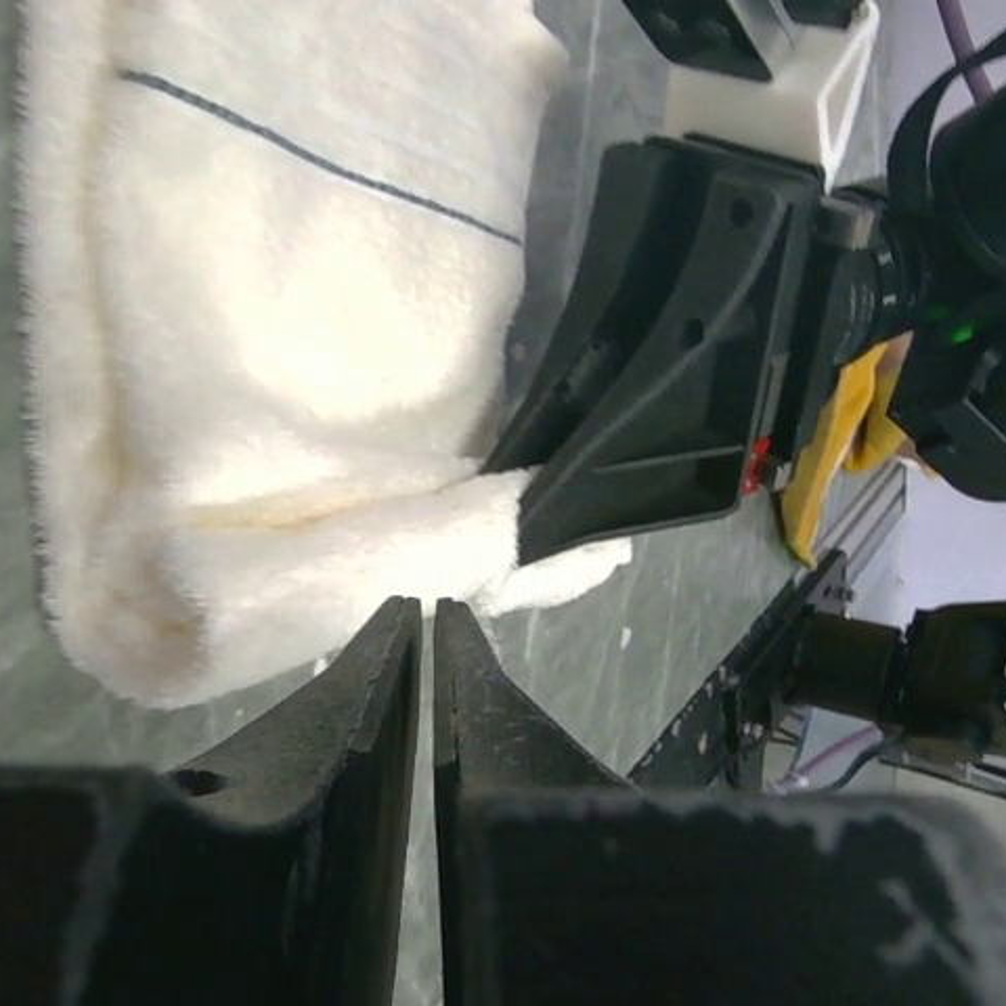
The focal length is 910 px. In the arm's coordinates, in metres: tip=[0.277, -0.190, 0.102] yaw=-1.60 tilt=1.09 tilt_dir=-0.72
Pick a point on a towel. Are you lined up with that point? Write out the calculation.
Towel: at (277, 145)
Going straight down, the gripper lands at: (241, 574)
Gap right in the image ≈ 0.034 m
Gap up in the image ≈ 0.093 m
Image right, in the arm's axes = (cos(yaw), sin(yaw)) = (cos(-1.60), sin(-1.60)) = (-0.029, -1.000)
Image up, in the arm's axes = (-sin(yaw), cos(yaw)) = (1.000, -0.029)
Move = gap right × image right + gap up × image up = 0.034 × (-0.029, -1.000) + 0.093 × (1.000, -0.029) = (0.092, -0.037) m
Goal = tip + move = (0.277, -0.190) + (0.092, -0.037) = (0.369, -0.227) m
Distance to move = √(0.092² + (-0.037)²) = 0.099 m
Lined up (within 0.02 m)? 0.099 ≥ 0.02, so no
